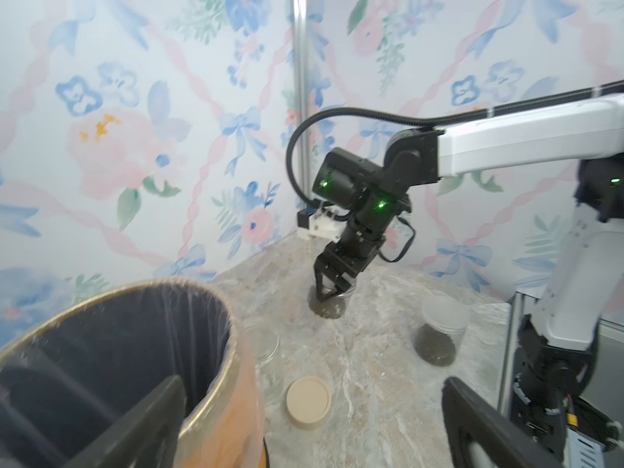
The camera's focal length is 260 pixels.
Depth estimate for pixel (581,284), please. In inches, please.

13.6 inches

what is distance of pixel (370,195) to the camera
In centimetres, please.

36.2 centimetres

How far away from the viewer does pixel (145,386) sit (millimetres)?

335 millimetres

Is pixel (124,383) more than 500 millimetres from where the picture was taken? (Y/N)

N

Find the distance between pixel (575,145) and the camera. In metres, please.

0.275 metres

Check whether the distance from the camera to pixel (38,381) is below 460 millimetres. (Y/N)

Y

